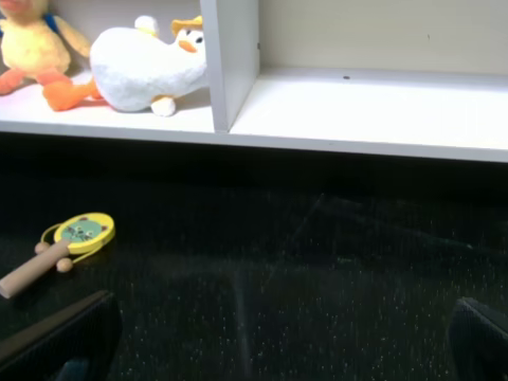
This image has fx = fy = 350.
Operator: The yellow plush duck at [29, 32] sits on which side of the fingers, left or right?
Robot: left
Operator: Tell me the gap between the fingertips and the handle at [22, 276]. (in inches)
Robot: about 10.7 in
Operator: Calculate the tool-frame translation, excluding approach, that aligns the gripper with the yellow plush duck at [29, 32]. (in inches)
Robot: 11.2 in left, then 2.0 in up
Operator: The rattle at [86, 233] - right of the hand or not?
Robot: no
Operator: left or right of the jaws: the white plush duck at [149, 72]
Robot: left
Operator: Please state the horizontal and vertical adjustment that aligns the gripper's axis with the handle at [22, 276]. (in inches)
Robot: 8.3 in left, then 4.5 in down
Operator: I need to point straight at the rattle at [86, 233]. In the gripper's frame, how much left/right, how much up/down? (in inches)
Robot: 7.3 in left, then 4.3 in down
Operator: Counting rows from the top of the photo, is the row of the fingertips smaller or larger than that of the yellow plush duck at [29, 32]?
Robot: larger
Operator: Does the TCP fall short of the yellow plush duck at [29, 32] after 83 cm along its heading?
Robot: no
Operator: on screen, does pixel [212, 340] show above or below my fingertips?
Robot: below
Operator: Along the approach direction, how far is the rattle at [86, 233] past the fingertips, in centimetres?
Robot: about 18.5 cm
